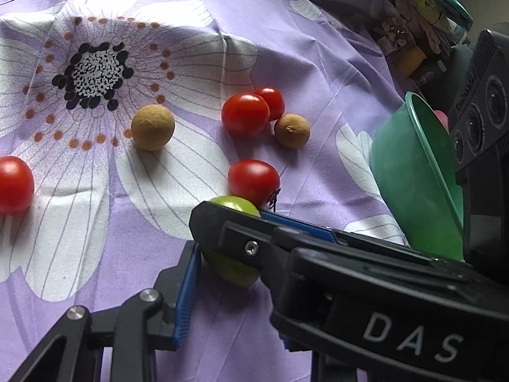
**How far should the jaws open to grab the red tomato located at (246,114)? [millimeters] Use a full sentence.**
The red tomato located at (246,114) has a width of 31 millimeters.

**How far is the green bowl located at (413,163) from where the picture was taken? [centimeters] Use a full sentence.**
The green bowl located at (413,163) appears at a camera distance of 17.1 centimeters.

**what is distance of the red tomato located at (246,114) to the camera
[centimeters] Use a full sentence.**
From the lens, the red tomato located at (246,114) is about 15.3 centimeters away.

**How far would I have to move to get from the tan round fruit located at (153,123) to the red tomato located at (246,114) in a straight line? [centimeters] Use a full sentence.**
The tan round fruit located at (153,123) and the red tomato located at (246,114) sit about 6.0 centimeters from each other.

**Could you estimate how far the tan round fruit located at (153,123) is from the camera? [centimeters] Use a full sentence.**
From the viewpoint of this photo, the tan round fruit located at (153,123) is 12.2 centimeters away.

